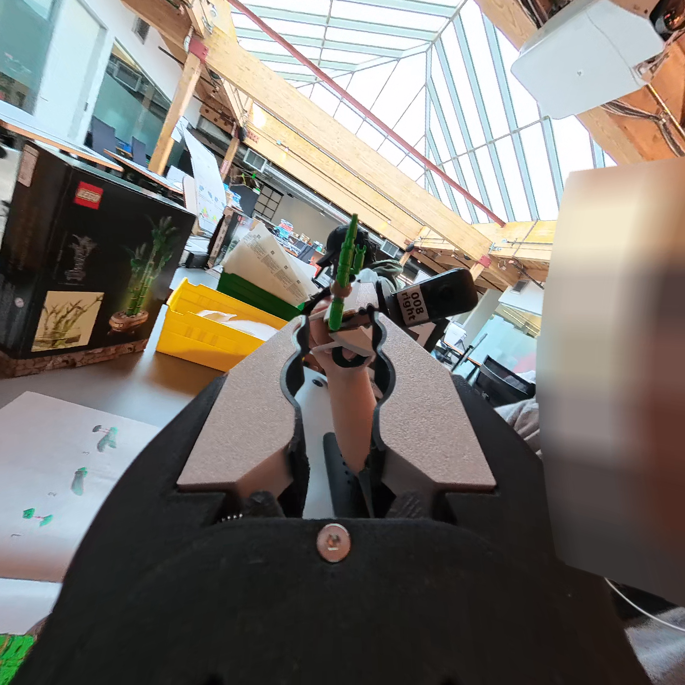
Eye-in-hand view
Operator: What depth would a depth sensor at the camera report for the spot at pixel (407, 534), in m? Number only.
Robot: 0.05
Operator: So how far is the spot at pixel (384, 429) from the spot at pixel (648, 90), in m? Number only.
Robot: 3.48
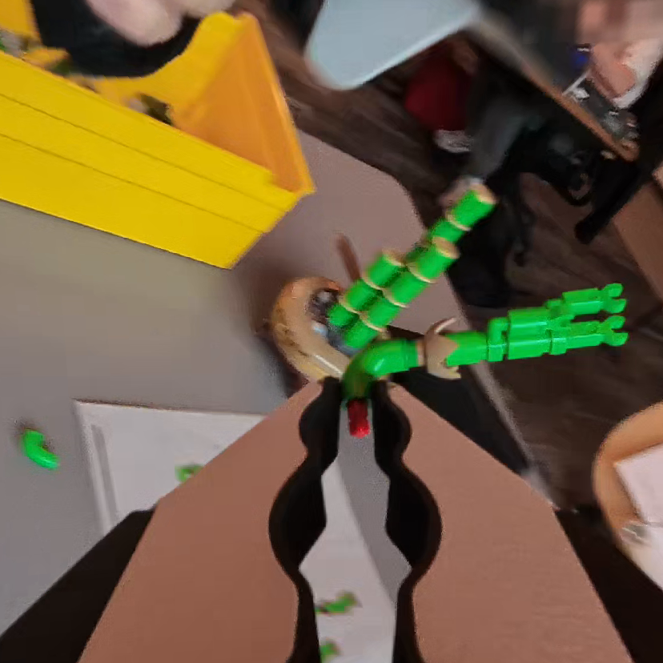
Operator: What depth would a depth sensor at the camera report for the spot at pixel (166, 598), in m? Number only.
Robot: 0.08
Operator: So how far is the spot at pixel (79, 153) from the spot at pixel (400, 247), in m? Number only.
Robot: 0.42
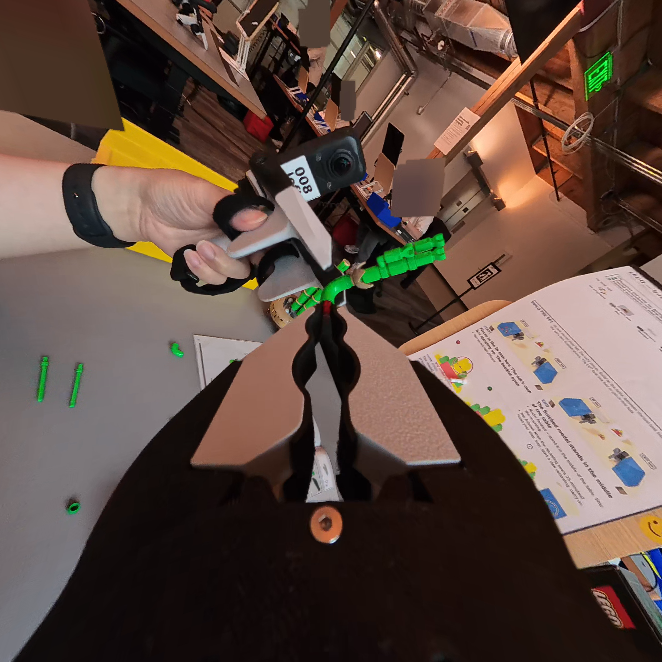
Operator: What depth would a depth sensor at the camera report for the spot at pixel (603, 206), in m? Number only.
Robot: 4.89
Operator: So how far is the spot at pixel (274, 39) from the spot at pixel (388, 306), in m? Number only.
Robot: 5.06
